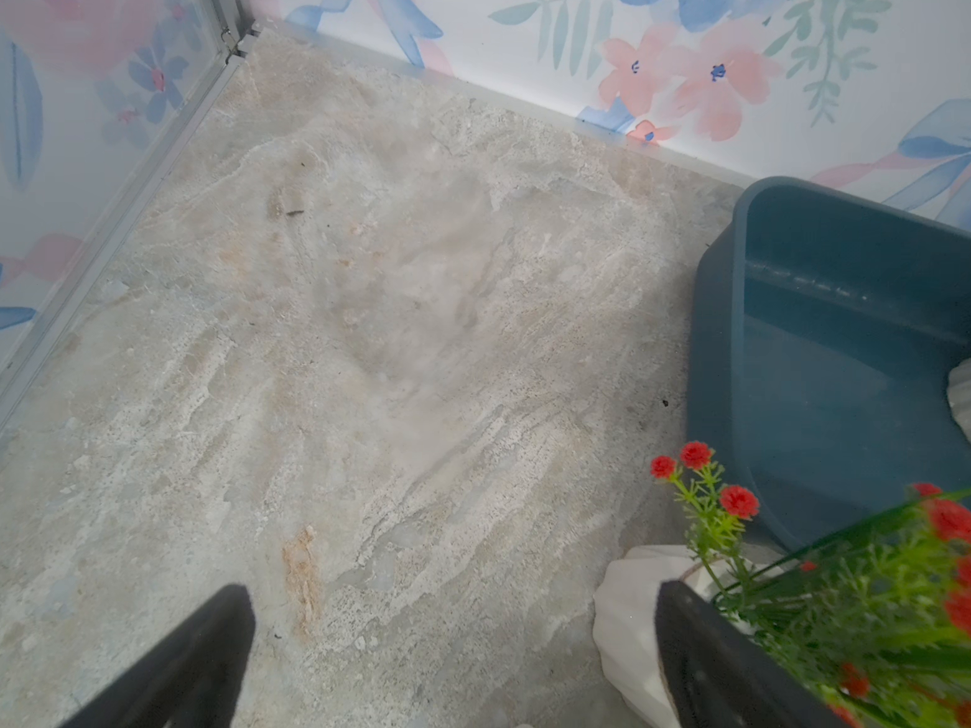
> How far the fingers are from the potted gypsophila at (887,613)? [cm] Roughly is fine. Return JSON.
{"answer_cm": 13}
